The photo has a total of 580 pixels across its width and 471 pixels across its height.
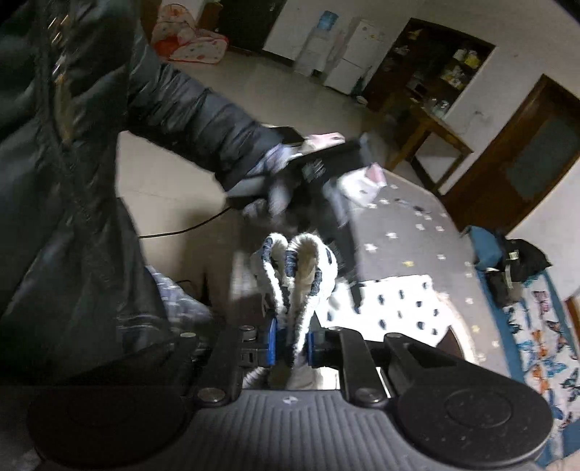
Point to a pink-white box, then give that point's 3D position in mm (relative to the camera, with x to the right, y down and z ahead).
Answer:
(362, 180), at (154, -117, 554)

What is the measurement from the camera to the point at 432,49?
2.929 meters

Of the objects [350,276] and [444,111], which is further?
[444,111]

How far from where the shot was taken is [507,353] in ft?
3.446

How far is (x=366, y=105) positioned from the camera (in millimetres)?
4115

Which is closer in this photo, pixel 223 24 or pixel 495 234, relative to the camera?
pixel 495 234

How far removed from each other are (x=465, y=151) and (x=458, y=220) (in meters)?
0.738

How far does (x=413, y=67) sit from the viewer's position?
3355 millimetres

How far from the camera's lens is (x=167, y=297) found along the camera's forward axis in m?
0.363

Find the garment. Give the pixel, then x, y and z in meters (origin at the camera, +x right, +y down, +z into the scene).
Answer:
[399,308], at (0.187, 0.123, 0.424)

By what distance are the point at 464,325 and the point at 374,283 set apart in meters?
0.291

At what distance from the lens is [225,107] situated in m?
0.324

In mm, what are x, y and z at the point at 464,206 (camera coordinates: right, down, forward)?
(1819, -326, 2394)

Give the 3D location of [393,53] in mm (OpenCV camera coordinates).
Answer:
(1764, -3156, 3622)

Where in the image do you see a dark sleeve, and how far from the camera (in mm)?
(203,122), 314 mm

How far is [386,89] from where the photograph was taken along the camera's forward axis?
3797 mm

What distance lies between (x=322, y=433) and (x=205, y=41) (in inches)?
133.60

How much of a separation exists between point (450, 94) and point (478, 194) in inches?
54.06

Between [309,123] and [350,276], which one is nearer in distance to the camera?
[350,276]

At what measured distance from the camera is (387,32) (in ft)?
10.815
